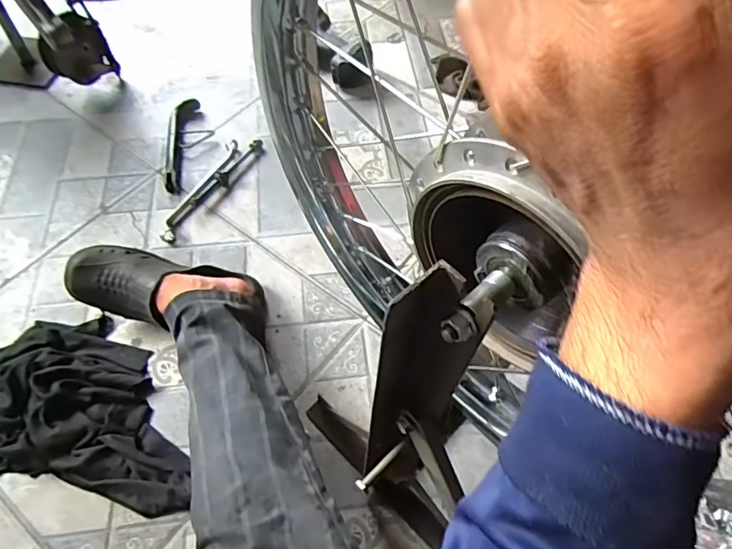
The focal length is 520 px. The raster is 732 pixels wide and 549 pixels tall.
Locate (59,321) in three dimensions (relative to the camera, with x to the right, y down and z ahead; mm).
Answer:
(-467, 71, 786)

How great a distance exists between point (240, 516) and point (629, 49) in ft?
1.739

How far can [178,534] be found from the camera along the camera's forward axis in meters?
0.660

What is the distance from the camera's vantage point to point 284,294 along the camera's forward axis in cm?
84.0

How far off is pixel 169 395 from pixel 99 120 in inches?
24.20

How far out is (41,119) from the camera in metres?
1.041

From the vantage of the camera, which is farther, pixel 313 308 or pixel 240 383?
pixel 313 308

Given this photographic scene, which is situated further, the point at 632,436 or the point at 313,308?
the point at 313,308

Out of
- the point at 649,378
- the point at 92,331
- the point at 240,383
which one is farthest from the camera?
the point at 92,331

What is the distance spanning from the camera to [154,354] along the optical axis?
783mm

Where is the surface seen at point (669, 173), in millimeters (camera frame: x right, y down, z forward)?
(71, -24, 121)

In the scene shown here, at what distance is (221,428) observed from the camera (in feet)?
1.913

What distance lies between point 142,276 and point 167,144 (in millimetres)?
376

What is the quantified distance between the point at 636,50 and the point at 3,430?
82.9 cm

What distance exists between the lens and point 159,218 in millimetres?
908

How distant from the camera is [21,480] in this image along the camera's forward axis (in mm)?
677

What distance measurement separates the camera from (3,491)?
2.202 feet

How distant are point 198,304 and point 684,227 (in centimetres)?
64.5

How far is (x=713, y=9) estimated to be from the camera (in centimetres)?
9.8

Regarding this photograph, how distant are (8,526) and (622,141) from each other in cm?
81.6

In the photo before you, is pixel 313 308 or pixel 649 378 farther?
pixel 313 308

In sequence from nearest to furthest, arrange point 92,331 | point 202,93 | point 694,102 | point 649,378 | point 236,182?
point 694,102, point 649,378, point 92,331, point 236,182, point 202,93

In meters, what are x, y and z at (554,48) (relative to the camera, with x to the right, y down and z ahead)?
(0.045, -0.054, 0.122)
